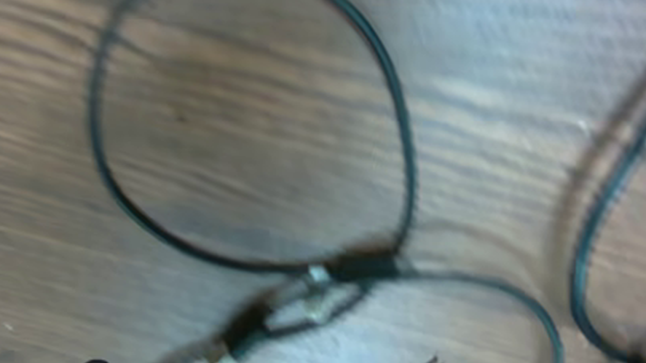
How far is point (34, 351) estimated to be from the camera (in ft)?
0.736

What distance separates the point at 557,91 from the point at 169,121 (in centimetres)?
13.8

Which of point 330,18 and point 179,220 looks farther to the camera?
point 179,220

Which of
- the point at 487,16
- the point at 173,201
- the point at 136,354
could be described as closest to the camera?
the point at 487,16

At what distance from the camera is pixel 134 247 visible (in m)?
0.208

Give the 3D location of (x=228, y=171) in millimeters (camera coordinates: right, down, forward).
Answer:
(-36, -4, 198)

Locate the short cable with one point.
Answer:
[99,156]

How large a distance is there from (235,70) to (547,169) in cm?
11.9

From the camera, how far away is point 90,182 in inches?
7.85

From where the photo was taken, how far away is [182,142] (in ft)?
0.638

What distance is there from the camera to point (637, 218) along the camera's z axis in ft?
0.660

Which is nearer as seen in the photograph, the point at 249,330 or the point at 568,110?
the point at 568,110

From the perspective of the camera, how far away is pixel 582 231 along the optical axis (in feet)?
0.666

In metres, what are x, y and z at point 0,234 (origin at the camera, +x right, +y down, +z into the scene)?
(-0.137, 0.023, 0.207)

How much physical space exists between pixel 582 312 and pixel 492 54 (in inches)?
4.30

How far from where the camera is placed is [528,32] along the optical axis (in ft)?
0.597

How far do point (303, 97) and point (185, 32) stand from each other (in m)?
0.048

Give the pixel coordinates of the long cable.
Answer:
(581,261)

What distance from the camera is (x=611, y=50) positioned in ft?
0.602
